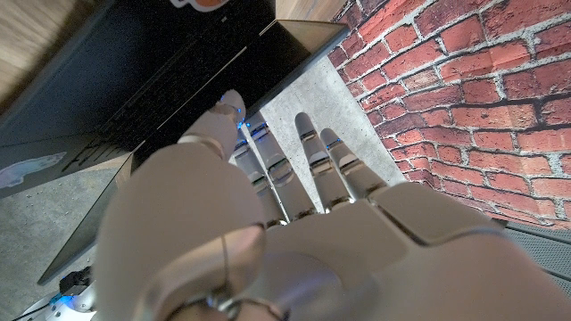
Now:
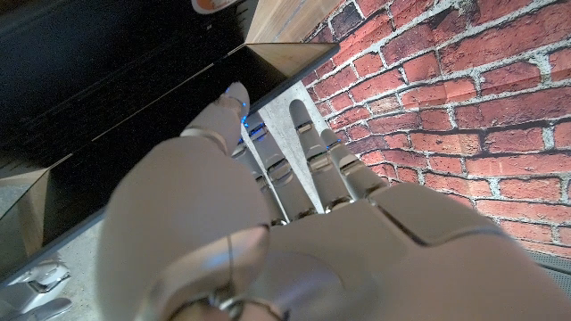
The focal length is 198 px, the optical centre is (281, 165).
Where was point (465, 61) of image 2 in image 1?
[515, 22]
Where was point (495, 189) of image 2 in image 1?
[556, 166]
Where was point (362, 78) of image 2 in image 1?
[395, 53]
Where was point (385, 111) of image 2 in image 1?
[422, 86]
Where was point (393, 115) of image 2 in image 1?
[431, 90]
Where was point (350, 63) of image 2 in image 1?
[381, 39]
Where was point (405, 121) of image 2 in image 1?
[445, 96]
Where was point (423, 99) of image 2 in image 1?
[465, 69]
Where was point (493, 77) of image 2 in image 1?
[551, 36]
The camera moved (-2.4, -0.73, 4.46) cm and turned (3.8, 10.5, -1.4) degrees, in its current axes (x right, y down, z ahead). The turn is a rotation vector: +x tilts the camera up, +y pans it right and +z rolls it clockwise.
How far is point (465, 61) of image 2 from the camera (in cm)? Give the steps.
Match in image 1: (515, 22)
Lens distortion: small, but non-square pixels can throw off triangulation
Depth ≈ 44.3 cm
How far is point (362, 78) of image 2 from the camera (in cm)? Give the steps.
Match in image 1: (395, 53)
Lens distortion: small, but non-square pixels can throw off triangulation
Depth ≈ 65.4 cm
